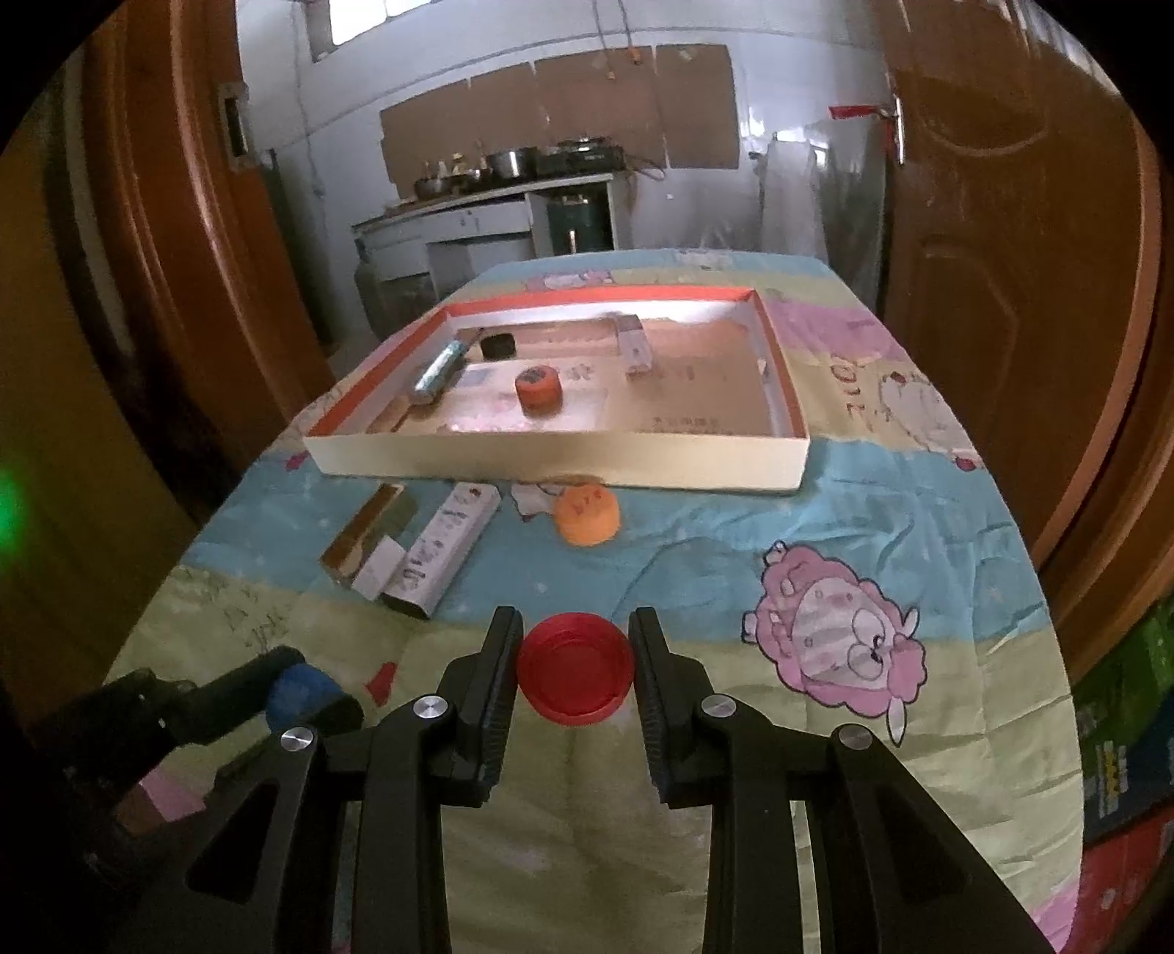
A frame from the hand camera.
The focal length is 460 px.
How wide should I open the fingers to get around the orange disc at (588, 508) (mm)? My estimate is 29 millimetres.
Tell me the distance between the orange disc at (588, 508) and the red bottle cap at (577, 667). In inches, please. I get 3.9 inches.
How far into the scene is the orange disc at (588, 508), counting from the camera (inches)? 8.1 inches.
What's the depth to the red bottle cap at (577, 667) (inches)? It's about 4.5 inches away.
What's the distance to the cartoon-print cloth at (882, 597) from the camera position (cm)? Estimated at 15.7 centimetres.
